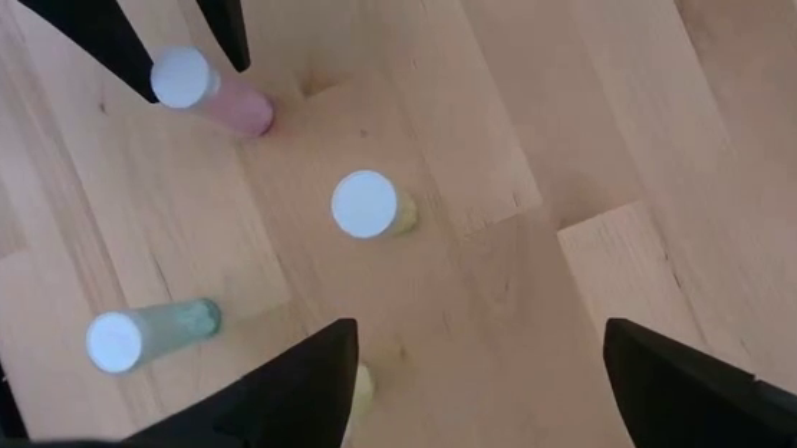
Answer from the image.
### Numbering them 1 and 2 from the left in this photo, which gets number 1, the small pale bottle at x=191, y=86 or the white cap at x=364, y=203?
The small pale bottle

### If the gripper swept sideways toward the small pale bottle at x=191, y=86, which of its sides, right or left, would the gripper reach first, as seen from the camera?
Right

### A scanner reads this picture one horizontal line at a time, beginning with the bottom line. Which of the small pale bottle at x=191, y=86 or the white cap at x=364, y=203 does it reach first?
The white cap

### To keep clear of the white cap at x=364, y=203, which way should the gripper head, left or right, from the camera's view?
Right

